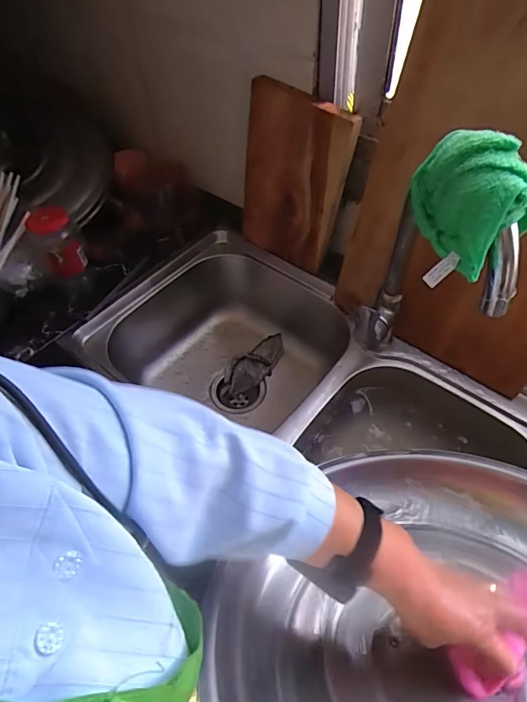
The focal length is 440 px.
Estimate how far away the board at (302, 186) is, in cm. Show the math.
Opposite edges: (308, 94), (264, 250)
Physical size ≈ 27.7 cm
Size in the image = sqrt((308 - 264)^2 + (250 - 94)^2) = 162 px
Distance = focal length * physical size / size in the image = 440 * 27.7 / 162 = 75.2 cm
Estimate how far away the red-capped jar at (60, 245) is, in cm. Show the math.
Opposite edges: (38, 207), (72, 277)
Physical size ≈ 12.4 cm
Size in the image = sqrt((72 - 38)^2 + (277 - 207)^2) = 78 px
Distance = focal length * physical size / size in the image = 440 * 12.4 / 78 = 69.9 cm
